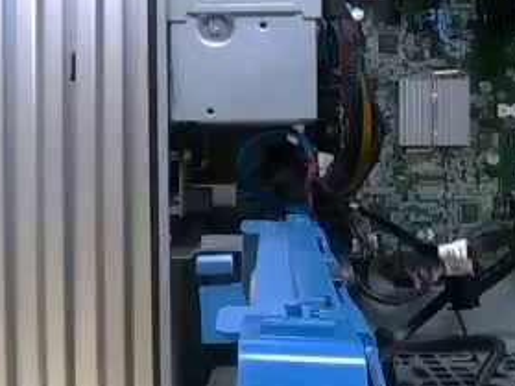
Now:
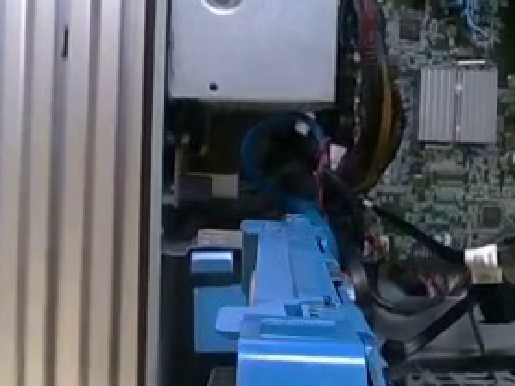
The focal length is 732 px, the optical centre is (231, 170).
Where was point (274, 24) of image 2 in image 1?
[261, 54]
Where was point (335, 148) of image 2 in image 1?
[322, 156]
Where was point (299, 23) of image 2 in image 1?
[284, 51]
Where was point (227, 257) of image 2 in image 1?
[228, 259]
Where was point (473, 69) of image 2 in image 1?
[447, 78]
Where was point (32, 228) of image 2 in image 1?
[49, 238]
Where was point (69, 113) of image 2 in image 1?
[79, 132]
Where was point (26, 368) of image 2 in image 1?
[48, 368]
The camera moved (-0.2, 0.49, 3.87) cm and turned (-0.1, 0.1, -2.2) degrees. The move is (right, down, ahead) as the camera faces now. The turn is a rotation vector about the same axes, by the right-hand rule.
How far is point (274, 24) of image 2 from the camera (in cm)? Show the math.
Match in image 1: (261, 54)
Lens distortion: small
Without the rotation = (261, 54) rotated by (0.1, -0.1, 2.2) degrees = (264, 54)
Disparity in y = 54 − 24 = 30 px
Pixels from centre = 54 − 170 = -116 px
Depth = (focal length × move down − pixels from centre × move ahead) / disparity = (732 × 0.49 − (-116) × 3.87) / 30 = (358.68 − (-448.92)) / 30 = 807.6 / 30 = 26.9 cm
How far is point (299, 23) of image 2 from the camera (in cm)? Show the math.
Match in image 1: (284, 51)
Lens distortion: small
Without the rotation = (284, 51) rotated by (0.1, -0.1, 2.2) degrees = (287, 52)
Disparity in y = 52 − 23 = 29 px
Pixels from centre = 52 − 170 = -118 px
Depth = (focal length × move down − pixels from centre × move ahead) / disparity = (732 × 0.49 − (-118) × 3.87) / 29 = (358.68 − (-456.66)) / 29 = 815.34 / 29 = 28.1 cm
